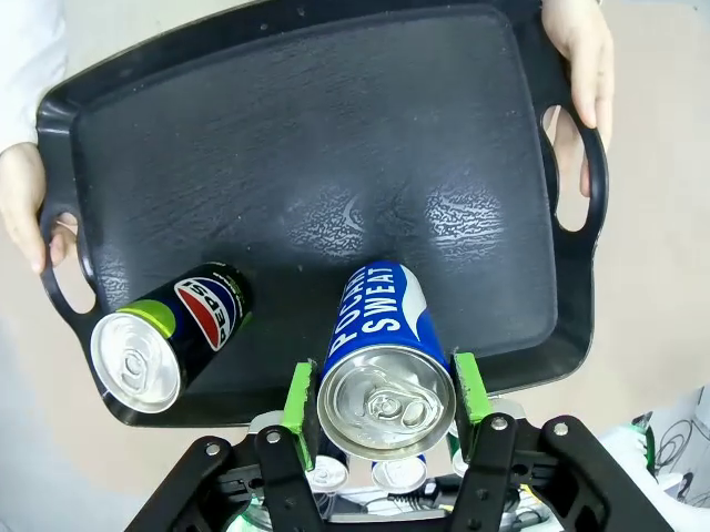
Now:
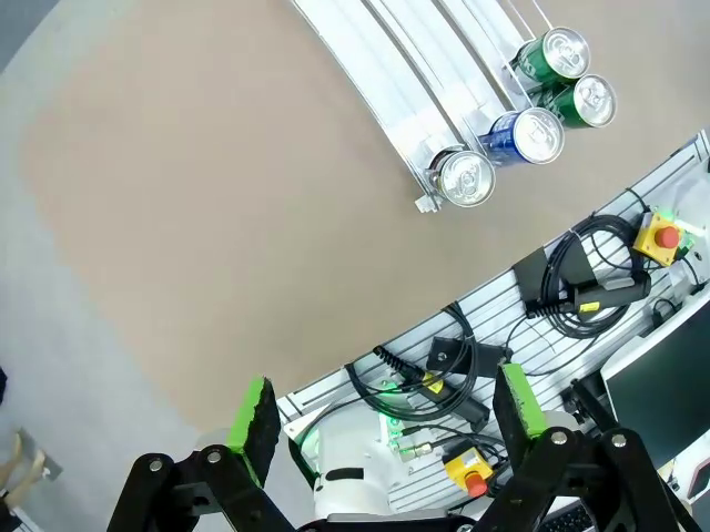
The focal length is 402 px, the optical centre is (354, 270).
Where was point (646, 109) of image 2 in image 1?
[574, 399]
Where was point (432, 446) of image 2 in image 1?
out of view
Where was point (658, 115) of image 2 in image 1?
[584, 406]
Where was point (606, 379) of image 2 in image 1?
out of view
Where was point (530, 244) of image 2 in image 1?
hidden
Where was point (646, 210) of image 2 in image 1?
hidden
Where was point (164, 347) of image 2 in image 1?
[68, 419]
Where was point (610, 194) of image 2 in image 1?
hidden
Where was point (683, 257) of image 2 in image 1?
hidden
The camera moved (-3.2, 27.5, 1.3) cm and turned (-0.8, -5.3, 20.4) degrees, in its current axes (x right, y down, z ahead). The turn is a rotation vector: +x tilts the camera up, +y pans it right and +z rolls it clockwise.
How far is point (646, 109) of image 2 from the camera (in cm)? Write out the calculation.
Same point in image 1: (574, 399)
Lens distortion: too large to triangulate
Depth by eye ≈ 42.9 cm
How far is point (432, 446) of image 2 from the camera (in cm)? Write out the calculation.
Same point in image 1: out of view, so can't triangulate
Depth by eye ≈ 67.4 cm
